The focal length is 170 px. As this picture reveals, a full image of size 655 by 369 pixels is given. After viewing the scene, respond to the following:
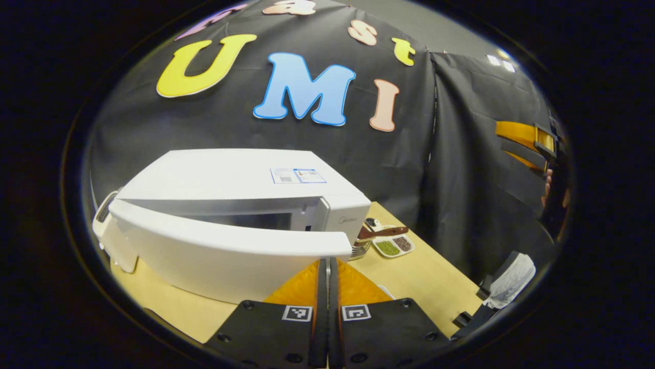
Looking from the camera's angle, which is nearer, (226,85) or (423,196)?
(226,85)

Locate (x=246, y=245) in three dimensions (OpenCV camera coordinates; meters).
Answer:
(-0.069, 0.056, 0.120)

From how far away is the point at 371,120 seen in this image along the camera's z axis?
2.153 ft

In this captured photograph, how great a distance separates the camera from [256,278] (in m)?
0.134

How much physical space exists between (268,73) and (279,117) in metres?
0.197

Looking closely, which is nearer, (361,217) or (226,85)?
(361,217)

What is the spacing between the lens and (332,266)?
4.68 inches

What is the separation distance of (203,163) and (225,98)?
310 millimetres

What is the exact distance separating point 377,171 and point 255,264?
0.731 metres

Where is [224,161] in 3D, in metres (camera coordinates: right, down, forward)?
(-0.213, -0.063, 0.287)

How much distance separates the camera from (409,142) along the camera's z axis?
0.774 metres

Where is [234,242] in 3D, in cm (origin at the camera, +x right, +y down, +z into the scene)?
(-8.1, 5.3, 11.9)

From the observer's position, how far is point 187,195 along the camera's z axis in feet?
0.512

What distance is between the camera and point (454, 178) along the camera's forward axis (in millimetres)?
688

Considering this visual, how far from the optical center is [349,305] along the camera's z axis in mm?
68

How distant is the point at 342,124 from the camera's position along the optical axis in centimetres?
61.2

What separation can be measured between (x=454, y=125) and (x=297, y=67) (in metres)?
0.837

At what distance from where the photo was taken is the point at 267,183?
0.764 ft

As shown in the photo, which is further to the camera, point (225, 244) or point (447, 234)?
point (447, 234)

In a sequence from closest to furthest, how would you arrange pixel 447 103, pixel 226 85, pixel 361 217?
pixel 361 217 < pixel 226 85 < pixel 447 103

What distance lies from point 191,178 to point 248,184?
106mm

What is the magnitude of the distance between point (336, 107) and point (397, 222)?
1.976 feet

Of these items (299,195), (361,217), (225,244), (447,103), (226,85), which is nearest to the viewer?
(225,244)
